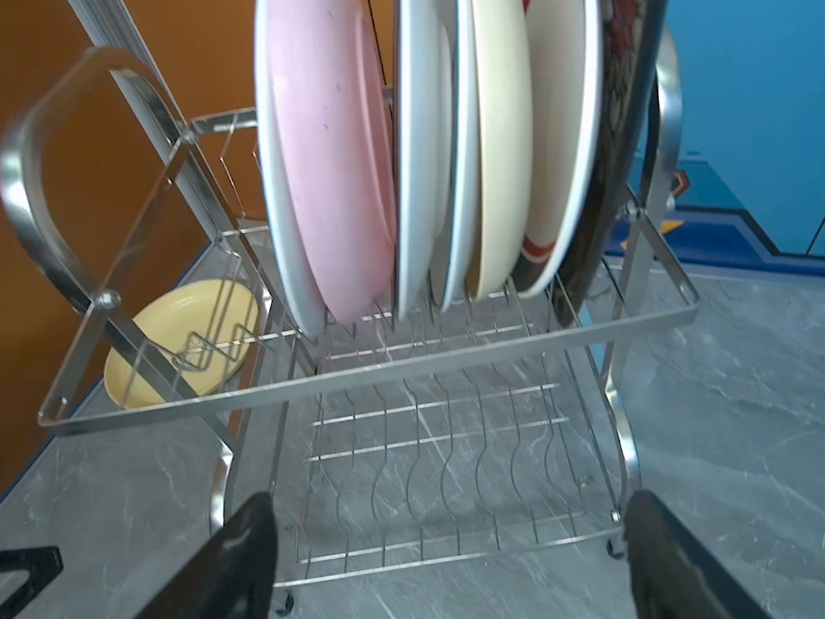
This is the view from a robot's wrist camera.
Relative to the gripper, the pink plate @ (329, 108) is on the left.
To aim directly at the pink plate, the end effector must shift, in its own camera frame, up.
Along where the gripper points, the separation between its tips and the pink plate is 12.4 cm.
